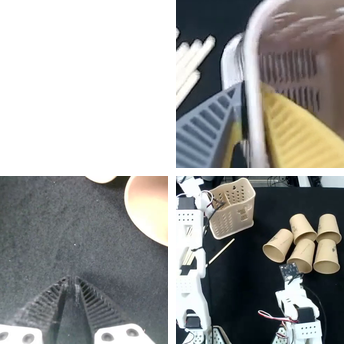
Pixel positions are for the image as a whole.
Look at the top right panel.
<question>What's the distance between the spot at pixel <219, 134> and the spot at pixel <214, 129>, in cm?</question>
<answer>approx. 0.3 centimeters</answer>
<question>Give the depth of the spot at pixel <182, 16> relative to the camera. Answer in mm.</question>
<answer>approx. 232 millimeters</answer>
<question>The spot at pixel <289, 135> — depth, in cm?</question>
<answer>approx. 10.6 centimeters</answer>
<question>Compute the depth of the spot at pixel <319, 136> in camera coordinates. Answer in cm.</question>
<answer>approx. 10.5 centimeters</answer>
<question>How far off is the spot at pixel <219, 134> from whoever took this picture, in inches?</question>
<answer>approx. 4.2 inches</answer>
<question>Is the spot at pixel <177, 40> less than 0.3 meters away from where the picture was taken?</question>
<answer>yes</answer>
